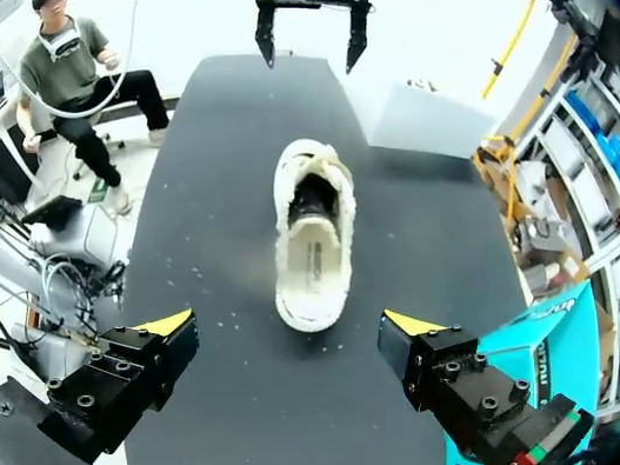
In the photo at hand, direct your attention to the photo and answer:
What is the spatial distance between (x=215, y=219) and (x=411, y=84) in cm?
58.0

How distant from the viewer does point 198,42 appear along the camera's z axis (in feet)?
3.456

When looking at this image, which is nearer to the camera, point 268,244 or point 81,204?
point 268,244

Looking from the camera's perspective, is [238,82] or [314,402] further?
[238,82]

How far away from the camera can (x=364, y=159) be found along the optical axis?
421mm

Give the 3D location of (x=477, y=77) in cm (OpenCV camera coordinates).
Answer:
(132.8, -118.2, 131.5)

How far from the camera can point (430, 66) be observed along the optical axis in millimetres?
549

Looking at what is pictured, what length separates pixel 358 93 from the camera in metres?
0.454

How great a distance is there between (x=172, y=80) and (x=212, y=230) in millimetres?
1568

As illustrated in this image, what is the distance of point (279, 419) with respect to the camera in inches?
8.47

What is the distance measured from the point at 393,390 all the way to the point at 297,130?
1.447 ft

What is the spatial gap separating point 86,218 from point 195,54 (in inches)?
45.37

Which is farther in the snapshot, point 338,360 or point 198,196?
point 198,196

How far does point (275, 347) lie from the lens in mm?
255

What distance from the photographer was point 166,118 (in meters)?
1.168

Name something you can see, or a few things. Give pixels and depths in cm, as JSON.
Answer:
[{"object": "sneaker", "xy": [313, 239], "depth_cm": 29.6}]

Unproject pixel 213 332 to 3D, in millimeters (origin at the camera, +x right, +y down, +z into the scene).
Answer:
(-108, 114, 250)

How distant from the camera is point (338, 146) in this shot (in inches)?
16.76
